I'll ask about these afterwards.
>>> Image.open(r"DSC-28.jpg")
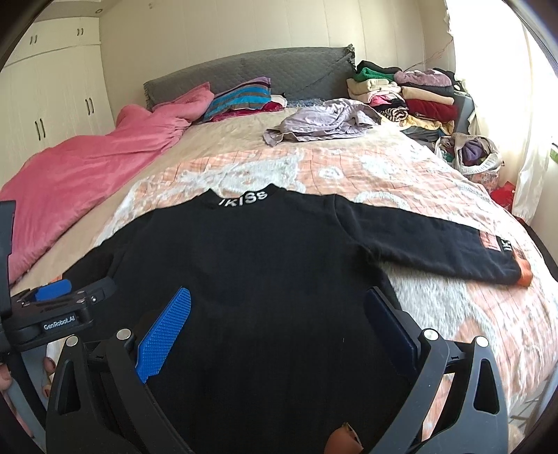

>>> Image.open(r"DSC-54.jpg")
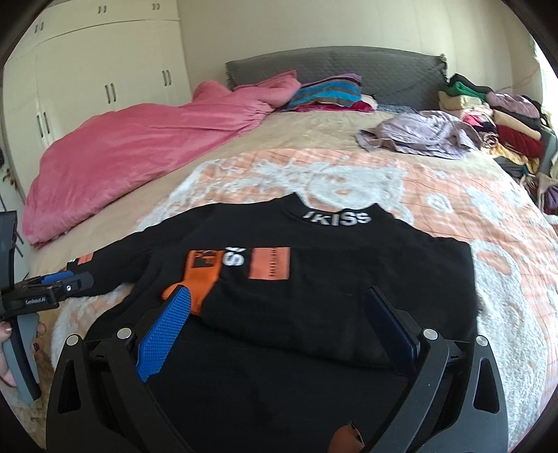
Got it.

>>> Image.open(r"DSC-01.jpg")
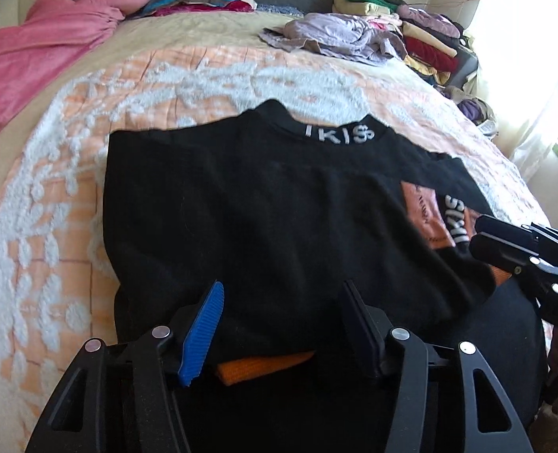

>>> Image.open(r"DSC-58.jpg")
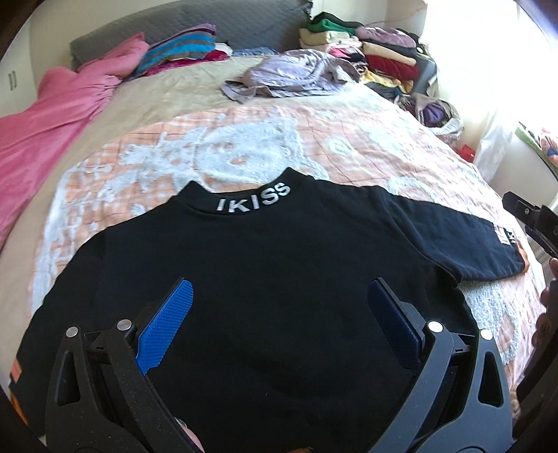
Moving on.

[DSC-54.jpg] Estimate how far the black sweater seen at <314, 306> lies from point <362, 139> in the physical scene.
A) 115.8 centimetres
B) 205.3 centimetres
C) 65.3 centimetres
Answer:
C)
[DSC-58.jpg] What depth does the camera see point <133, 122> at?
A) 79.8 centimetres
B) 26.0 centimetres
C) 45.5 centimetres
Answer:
C)
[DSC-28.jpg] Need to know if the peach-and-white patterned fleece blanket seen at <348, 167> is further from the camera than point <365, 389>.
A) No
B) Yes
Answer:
B)
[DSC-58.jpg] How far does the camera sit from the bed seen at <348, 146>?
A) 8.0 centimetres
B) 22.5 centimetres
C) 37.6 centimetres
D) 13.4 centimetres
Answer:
C)
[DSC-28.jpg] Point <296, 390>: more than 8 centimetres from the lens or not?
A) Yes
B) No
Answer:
A)
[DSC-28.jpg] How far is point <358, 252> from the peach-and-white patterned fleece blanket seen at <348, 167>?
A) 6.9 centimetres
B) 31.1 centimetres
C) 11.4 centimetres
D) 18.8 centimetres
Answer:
B)
